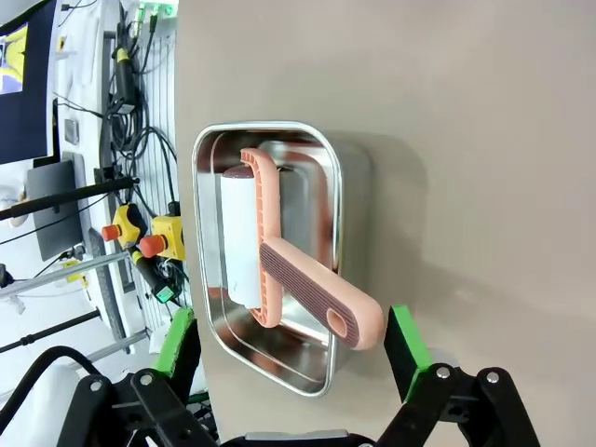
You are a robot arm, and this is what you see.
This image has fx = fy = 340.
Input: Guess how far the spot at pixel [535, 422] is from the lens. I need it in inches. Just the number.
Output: 6.7
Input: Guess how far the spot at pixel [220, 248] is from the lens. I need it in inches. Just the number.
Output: 10.6
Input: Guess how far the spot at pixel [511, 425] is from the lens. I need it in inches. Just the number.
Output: 2.7
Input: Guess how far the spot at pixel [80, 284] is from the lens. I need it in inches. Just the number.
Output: 54.6
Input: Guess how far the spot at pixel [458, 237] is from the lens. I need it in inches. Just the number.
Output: 7.5
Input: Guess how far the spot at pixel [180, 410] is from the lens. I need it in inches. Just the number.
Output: 3.1
